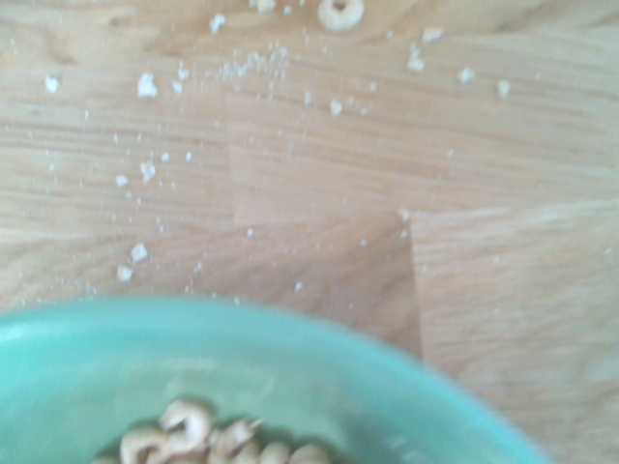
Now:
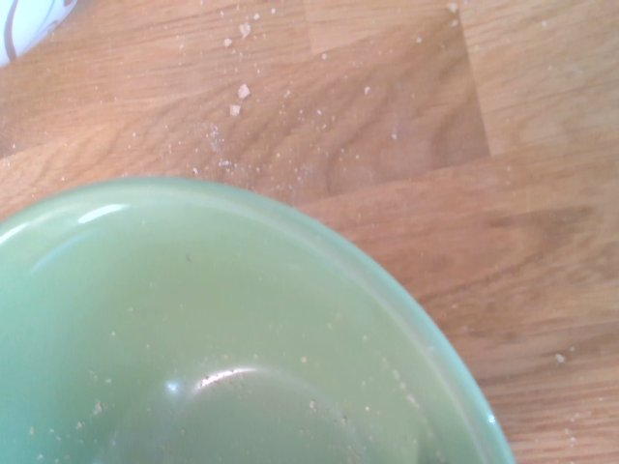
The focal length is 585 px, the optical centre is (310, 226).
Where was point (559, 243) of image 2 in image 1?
out of view
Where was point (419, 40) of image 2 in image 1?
[363, 242]
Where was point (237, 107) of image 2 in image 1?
[128, 271]
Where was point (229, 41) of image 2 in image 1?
[124, 179]
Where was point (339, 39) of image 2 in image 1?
[271, 214]
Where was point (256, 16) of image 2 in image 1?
[165, 157]
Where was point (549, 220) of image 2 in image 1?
out of view
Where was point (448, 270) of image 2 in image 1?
out of view
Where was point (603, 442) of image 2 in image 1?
out of view
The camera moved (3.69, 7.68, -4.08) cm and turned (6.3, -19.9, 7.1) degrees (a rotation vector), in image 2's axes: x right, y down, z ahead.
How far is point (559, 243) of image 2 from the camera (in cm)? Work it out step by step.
Match in image 1: out of view, so can't triangulate
Depth by eye ≈ 16.6 cm
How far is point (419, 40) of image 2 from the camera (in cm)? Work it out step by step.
Match in image 1: (363, 242)
Lens distortion: small
With the camera's turn undone = (363, 242) rotated by (-6.3, 19.9, -7.1) degrees = (591, 291)
Parallax in y = 291 - 40 = 251 px
Pixels from centre = 291 - 226 = 65 px
Depth = (focal length × move down - pixels from centre × move ahead) / parallax = (585 × 7.68 - 65 × (-4.08)) / 251 = (4492.8 - (-265.2)) / 251 = 4758 / 251 = 19.0 cm
